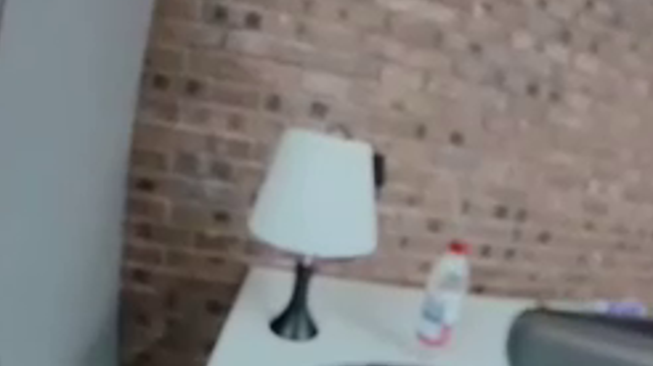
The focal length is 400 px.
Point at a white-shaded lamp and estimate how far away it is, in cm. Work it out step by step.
Position in the image: (317, 210)
Opposite edges: (253, 234), (375, 234)
Span in the image = 375 - 253 = 122 px
Physical span ≈ 18.8 cm
Distance from the camera = focal length · physical span / span in the image = 400 · 18.8 / 122 = 61.6 cm
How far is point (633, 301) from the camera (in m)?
1.260
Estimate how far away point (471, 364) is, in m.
0.701
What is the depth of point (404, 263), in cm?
103.0
